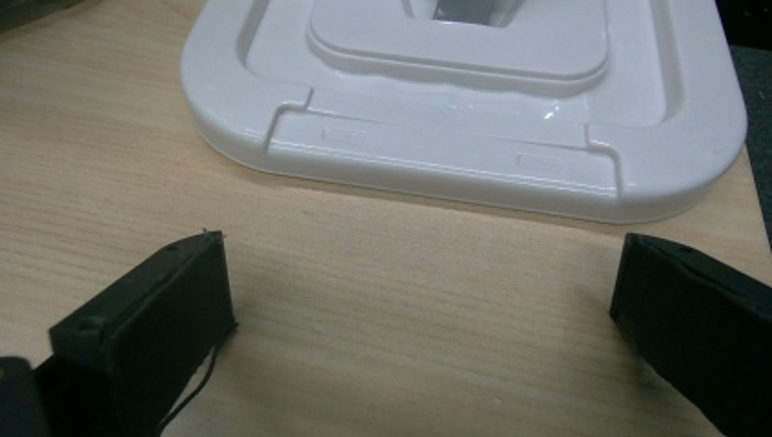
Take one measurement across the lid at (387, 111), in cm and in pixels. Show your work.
Actual span ≈ 15.4 cm
Endpoints: (193, 111), (745, 111)
Span in pixels = 745 - 193 = 552 px
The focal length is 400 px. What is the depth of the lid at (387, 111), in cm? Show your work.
Depth = focal length × actual span / span in pixels = 400 × 15.4 / 552 = 11.2 cm
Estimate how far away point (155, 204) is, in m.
0.110
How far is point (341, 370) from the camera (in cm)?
9.0
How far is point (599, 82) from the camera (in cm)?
12.2
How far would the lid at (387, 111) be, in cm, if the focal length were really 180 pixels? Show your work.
Depth = focal length × actual span / span in pixels = 180 × 15.4 / 552 = 5.0 cm
